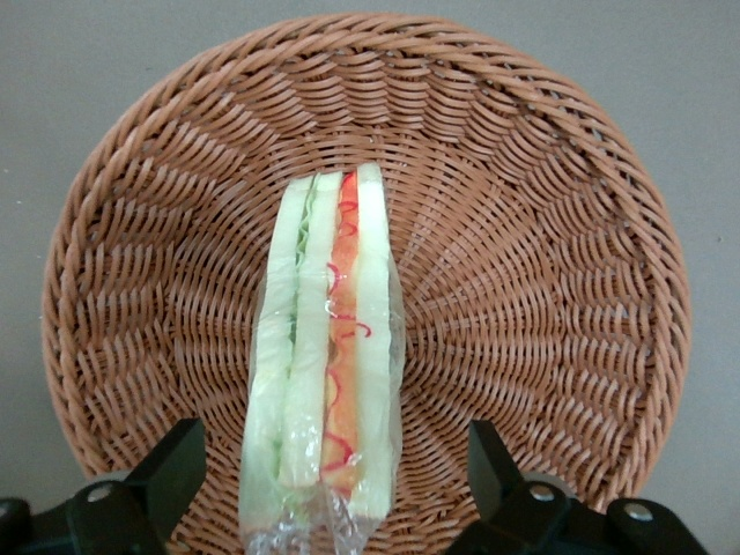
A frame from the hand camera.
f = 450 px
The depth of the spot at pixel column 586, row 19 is 228 mm.
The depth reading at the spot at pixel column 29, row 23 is 228 mm.
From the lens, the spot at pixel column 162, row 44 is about 230 mm away.
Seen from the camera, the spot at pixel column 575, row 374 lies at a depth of 239 mm.
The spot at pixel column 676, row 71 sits 232 mm from the camera.
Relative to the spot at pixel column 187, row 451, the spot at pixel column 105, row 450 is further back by 83 mm.
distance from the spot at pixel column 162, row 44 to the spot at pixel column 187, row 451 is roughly 205 mm
